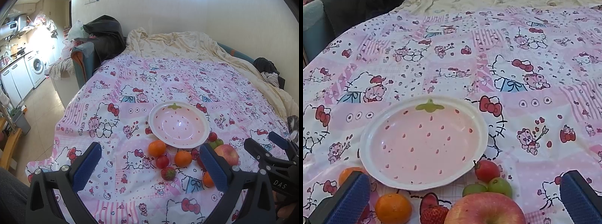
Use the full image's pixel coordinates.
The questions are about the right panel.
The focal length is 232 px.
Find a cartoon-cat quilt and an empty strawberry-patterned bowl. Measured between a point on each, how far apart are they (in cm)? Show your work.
Cartoon-cat quilt: pixel (586, 91), depth ≈ 38.8 cm
Empty strawberry-patterned bowl: pixel (423, 142), depth ≈ 36.5 cm
Gap across the image ≈ 30.6 cm
Depth gap = 38.8 − 36.5 = 2.3 cm
Straight-line distance = √(gap across the image² + depth gap²) = √(30.6² + 2.3²) = 30.7 cm
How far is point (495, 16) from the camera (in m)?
0.784
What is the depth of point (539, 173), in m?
0.289
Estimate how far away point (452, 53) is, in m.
0.572
